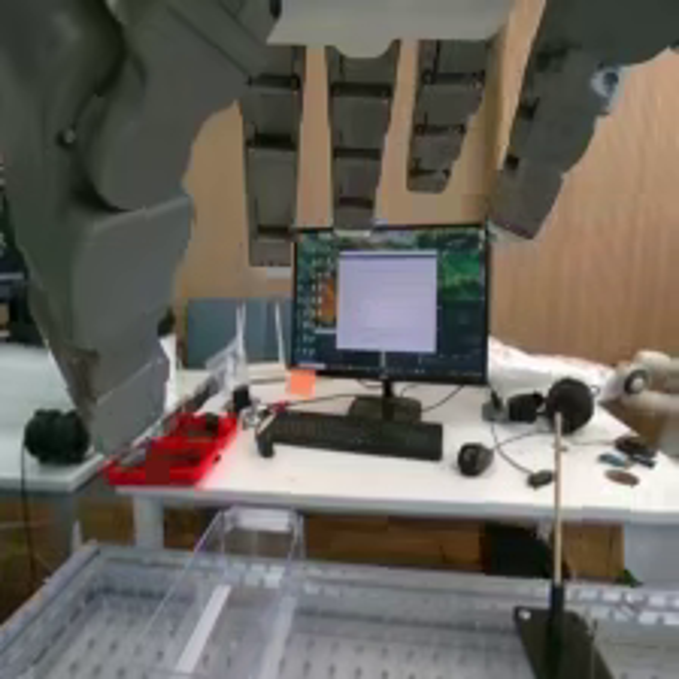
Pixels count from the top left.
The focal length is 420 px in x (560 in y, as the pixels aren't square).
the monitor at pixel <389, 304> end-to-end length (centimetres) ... 52.1
